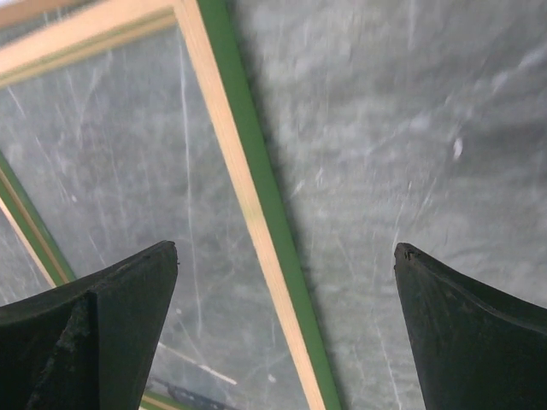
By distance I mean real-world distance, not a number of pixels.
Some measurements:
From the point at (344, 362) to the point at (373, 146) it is 17.1 centimeters.
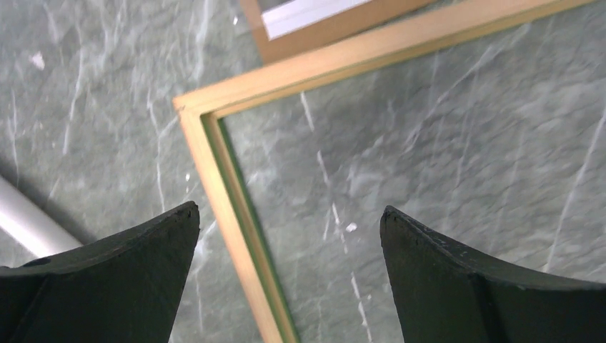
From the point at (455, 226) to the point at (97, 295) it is 21.4 centimeters.
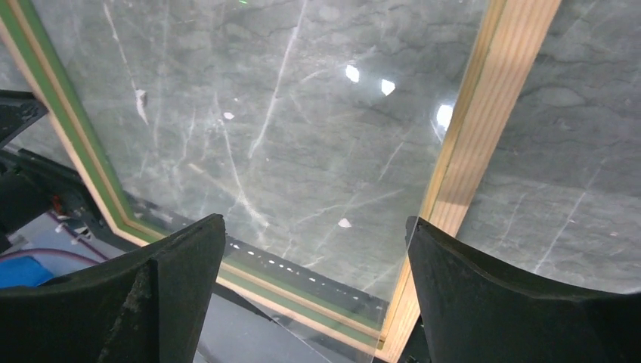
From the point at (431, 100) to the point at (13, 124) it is 31.6 centimeters.
